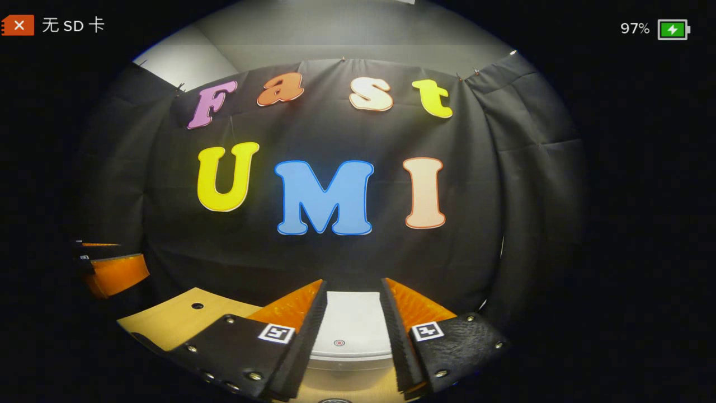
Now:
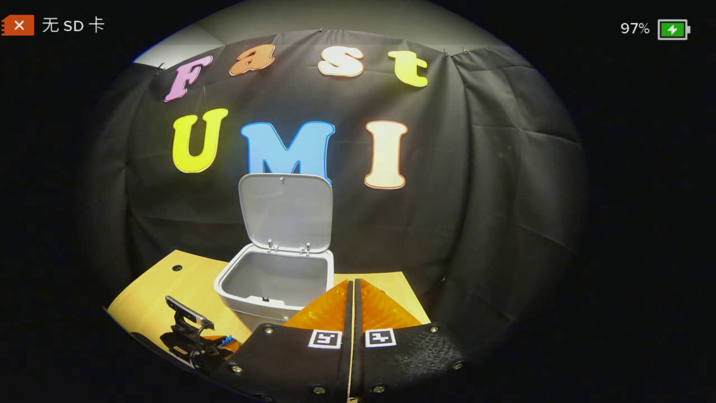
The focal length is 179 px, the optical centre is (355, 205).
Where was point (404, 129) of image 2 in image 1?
[439, 164]
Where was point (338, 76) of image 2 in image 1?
[370, 111]
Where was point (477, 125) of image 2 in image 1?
[502, 150]
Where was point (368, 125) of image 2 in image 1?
[405, 163]
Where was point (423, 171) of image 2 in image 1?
[460, 205]
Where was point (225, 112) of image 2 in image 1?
[256, 146]
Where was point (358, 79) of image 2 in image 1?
[389, 113]
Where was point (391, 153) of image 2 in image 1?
[430, 191]
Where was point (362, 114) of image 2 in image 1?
[397, 151]
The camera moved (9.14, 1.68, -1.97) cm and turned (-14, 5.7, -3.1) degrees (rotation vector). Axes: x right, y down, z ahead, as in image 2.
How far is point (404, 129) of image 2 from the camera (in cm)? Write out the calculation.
Match in image 1: (439, 164)
Lens distortion: too large to triangulate
Depth ≈ 61.6 cm
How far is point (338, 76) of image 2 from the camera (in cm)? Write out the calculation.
Match in image 1: (370, 111)
Lens distortion: too large to triangulate
Depth ≈ 51.1 cm
